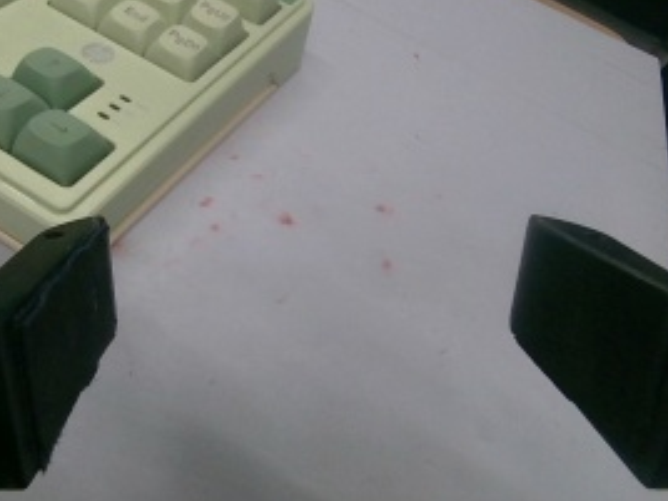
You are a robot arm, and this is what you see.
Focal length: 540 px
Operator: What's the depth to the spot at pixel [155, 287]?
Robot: Approx. 14.7 cm
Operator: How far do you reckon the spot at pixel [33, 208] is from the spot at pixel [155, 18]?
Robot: Approx. 8.1 cm
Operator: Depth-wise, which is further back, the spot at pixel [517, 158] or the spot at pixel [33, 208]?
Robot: The spot at pixel [517, 158]
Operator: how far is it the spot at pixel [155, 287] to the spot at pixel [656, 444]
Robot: Approx. 11.6 cm
